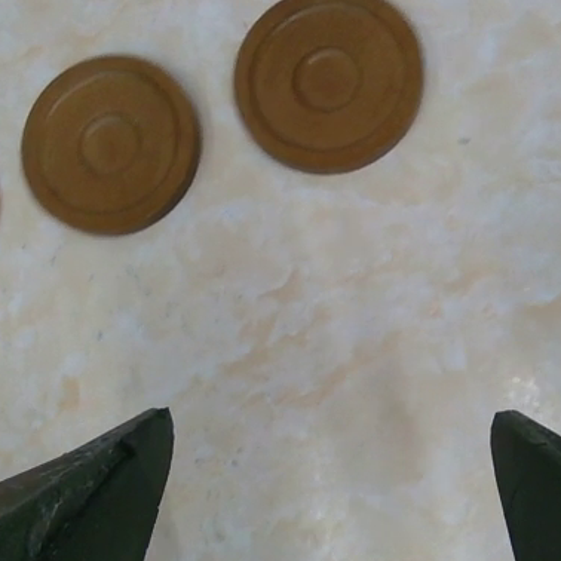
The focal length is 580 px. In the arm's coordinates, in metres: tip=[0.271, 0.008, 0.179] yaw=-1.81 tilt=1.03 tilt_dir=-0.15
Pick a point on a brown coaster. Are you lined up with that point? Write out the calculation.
Brown coaster: at (327, 76)
Spot straight below the gripper: (378, 418)
Offset right in the image ≈ -0.028 m
Offset up in the image ≈ 0.191 m
Image right, in the arm's axes = (cos(yaw), sin(yaw)) = (cos(-1.81), sin(-1.81)) = (-0.237, -0.972)
Image up, in the arm's axes = (-sin(yaw), cos(yaw)) = (0.972, -0.237)
Move = offset right × image right + offset up × image up = -0.028 × (-0.237, -0.972) + 0.191 × (0.972, -0.237) = (0.192, -0.018) m
Target = tip + move = (0.271, 0.008) + (0.192, -0.018) = (0.463, -0.010) m
Distance to move = √(0.192² + (-0.018)²) = 0.193 m
Lined up (within 0.02 m)? 0.193 ≥ 0.02, so no
